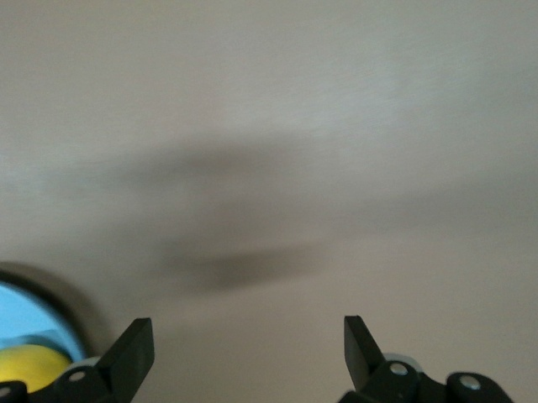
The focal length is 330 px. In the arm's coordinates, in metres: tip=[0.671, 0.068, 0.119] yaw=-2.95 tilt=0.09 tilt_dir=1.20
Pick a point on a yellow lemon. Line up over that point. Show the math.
Yellow lemon: at (32, 364)
Where the gripper would land: (264, 241)
Error right in the image ~ -0.204 m
Error up in the image ~ -0.102 m
Image right, in the arm's axes = (cos(yaw), sin(yaw)) = (cos(-2.95), sin(-2.95)) = (-0.982, -0.190)
Image up, in the arm's axes = (-sin(yaw), cos(yaw)) = (0.190, -0.982)
Move = error right * image right + error up * image up = -0.204 * (-0.982, -0.190) + (-0.102) * (0.190, -0.982) = (0.181, 0.139) m
Goal = tip + move = (0.671, 0.068) + (0.181, 0.139) = (0.852, 0.207) m
Distance to move = sqrt(0.181**2 + 0.139**2) = 0.228 m
Lined up already (within 0.02 m)? 0.228 >= 0.02, so no
